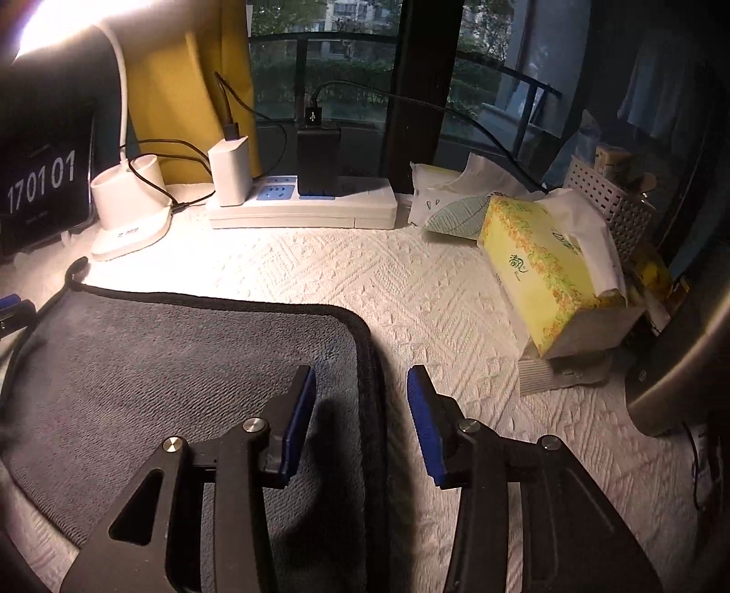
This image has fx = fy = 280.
Q1. Now determine: the yellow tissue box or the surface at (251, 273), which is farther from the camera? Tell me briefly.
A1. The surface at (251, 273) is deeper.

Q2. Give a pixel on a power strip, and its distance along the optical axis in metres.
A2. (301, 205), 0.239 m

Q3. Depth comparison between the surface at (140, 335) and the surface at (419, 525): which is farther? Tell me briefly.
A3. The surface at (140, 335) is deeper.

Q4. How far does the camera sit from the surface at (370, 508) in metres? Tell me briefly.
A4. That's 0.089 m.

